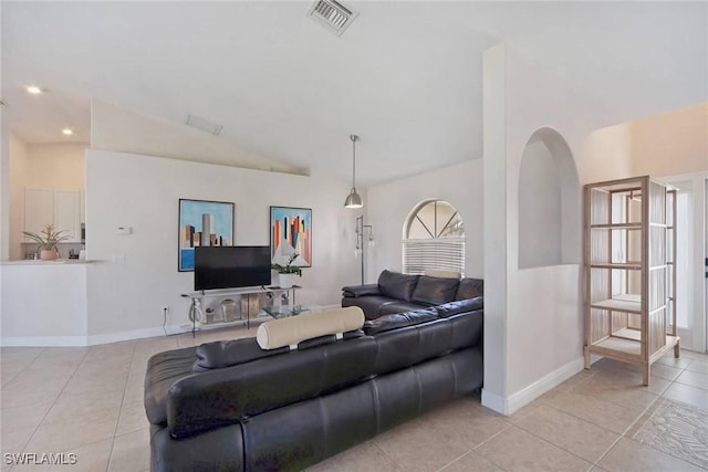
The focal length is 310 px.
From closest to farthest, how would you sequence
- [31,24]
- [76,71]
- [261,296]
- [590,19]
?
[590,19] → [31,24] → [76,71] → [261,296]

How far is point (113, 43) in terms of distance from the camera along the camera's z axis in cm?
308

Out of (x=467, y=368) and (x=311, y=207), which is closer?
(x=467, y=368)

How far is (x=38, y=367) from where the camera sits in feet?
11.1

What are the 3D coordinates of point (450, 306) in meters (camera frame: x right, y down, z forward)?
(0.80, 0.59, 2.57)

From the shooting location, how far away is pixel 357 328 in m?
2.00

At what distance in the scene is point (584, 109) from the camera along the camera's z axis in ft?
9.98

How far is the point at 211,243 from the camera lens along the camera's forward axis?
16.4 feet

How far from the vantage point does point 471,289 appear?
160 inches

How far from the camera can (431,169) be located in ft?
17.1

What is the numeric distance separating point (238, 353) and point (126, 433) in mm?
1428

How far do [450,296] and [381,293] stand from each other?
1.40m

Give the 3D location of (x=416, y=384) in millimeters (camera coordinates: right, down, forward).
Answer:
(428, 1016, 2133)

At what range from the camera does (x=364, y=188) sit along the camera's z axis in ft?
21.9

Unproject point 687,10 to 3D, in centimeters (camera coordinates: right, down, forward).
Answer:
(208, -141, 194)

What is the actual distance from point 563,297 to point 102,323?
5.67 meters

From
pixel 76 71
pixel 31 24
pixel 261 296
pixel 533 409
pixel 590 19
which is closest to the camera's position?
pixel 590 19

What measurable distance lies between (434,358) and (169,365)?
1.85m

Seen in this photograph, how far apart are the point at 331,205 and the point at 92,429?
4676mm

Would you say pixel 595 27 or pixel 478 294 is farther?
pixel 478 294

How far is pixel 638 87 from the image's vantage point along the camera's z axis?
2.70 metres

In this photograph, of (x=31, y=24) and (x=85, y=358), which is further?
(x=85, y=358)

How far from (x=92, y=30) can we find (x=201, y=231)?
2.76m
